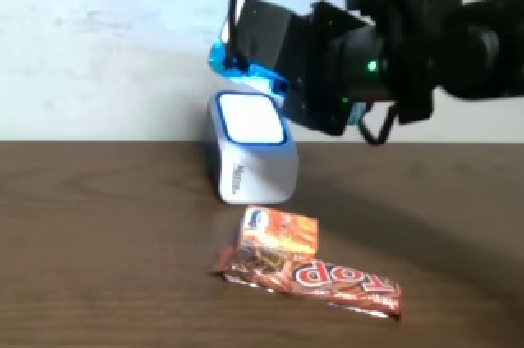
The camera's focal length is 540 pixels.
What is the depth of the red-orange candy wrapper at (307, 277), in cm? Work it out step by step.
True span ~ 16.5 cm
Opposite edges: (221, 257), (400, 300)
Apparent span = sqrt((400 - 221)**2 + (300 - 257)**2) = 184 px
Depth = focal length * true span / apparent span = 540 * 16.5 / 184 = 48.4 cm
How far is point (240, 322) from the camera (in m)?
0.441
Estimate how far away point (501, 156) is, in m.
0.805
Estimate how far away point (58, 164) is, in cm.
60.2
